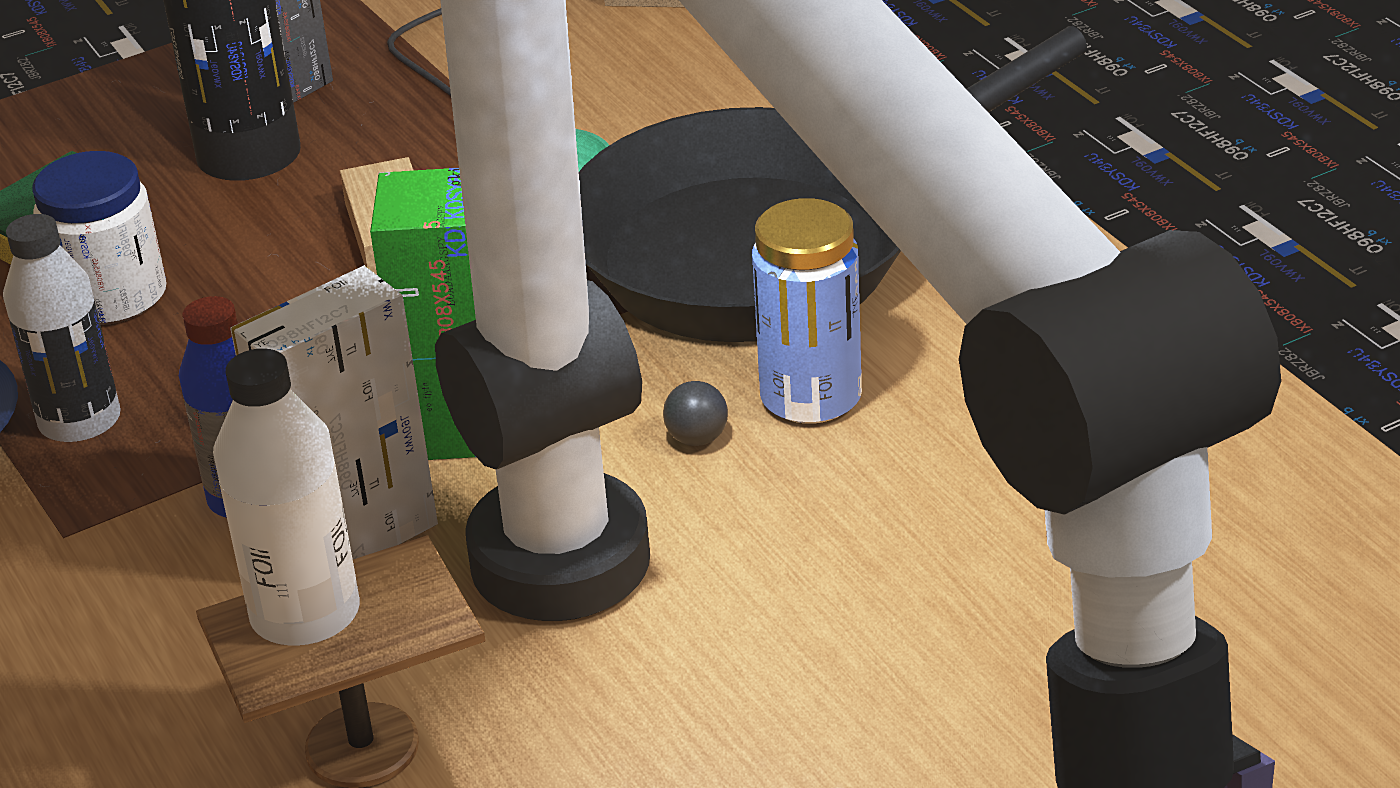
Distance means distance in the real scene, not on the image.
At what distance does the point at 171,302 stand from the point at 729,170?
1.295 ft

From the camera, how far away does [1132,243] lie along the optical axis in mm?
3125

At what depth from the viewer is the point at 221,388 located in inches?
60.46

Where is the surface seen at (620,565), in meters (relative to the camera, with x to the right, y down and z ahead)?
(-0.045, 0.097, 1.495)

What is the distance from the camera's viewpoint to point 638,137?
183.0 cm

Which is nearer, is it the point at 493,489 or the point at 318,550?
the point at 318,550

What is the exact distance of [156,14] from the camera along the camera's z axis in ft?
12.175

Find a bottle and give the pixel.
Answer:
[283,506]

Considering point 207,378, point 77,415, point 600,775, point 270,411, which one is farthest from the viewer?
point 77,415

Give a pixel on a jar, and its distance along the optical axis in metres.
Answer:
[807, 310], 1.576 metres

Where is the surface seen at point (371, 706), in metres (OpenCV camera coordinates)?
(-0.180, 0.171, 1.446)

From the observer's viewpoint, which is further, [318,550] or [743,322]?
[743,322]

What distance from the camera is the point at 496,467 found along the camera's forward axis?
1441mm

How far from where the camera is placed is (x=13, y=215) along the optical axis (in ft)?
5.965

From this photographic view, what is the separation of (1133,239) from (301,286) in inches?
61.44

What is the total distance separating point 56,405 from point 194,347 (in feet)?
0.521

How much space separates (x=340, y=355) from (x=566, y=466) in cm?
14.0

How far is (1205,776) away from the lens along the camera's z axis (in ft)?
3.331

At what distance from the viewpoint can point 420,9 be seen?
208.3 cm
